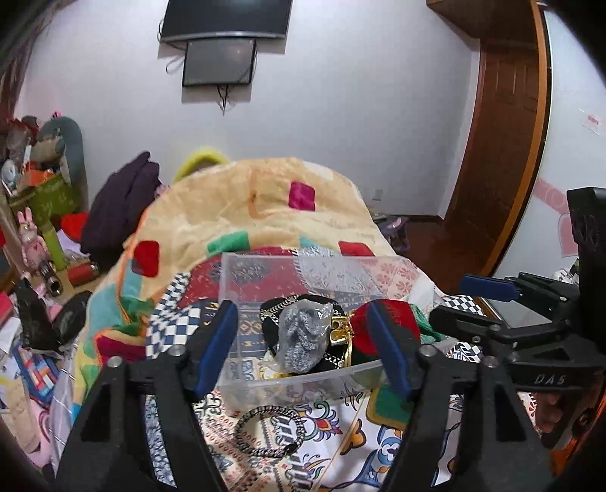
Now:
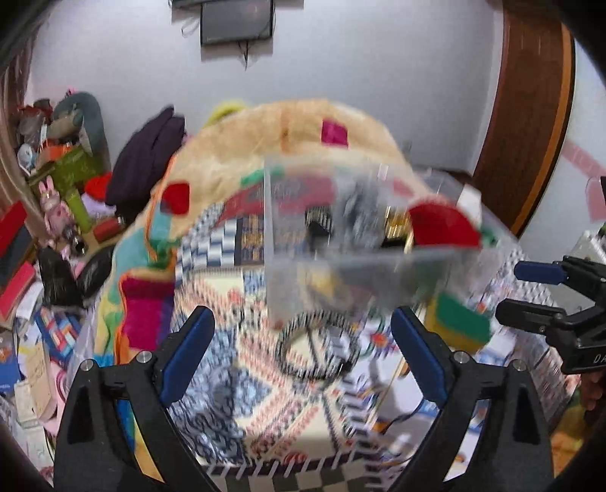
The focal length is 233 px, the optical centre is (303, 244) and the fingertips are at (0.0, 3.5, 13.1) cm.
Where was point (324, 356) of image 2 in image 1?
[274, 438]
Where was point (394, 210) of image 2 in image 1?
[338, 319]
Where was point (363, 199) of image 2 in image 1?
[303, 325]
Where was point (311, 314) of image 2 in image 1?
[263, 409]
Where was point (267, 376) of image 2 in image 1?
[228, 452]
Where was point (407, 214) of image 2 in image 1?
[349, 323]
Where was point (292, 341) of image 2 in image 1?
[248, 426]
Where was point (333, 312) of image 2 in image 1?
[281, 407]
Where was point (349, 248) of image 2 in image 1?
[290, 368]
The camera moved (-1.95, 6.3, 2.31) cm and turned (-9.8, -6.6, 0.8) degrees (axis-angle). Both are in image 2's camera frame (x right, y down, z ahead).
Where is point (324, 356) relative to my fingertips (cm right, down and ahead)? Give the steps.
Same point in image 1: (274, 438)
Lens distortion: too large to triangulate
Depth ≈ 16.2 cm
Right of the camera ≈ 1.6 cm
Down from the camera ≈ 8.5 cm
From the fingertips = (right, down, depth) - fingertips = (1.6, 8.5, 16.2) - (0.0, 3.5, 13.1) = (1.6, 5.0, 3.1) cm
Would the fingertips close on that exact spot? no
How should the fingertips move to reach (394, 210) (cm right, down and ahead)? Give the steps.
Same point in image 1: (338, 319)
Lens distortion: too large to triangulate
Depth ≈ 18.6 cm
Right of the camera ≈ 7.8 cm
Down from the camera ≈ -2.8 cm
From the fingertips = (right, down, depth) - fingertips = (7.8, -2.8, 18.6) - (0.0, 3.5, 13.1) = (7.8, -6.3, 5.5) cm
Would the fingertips close on that exact spot? no
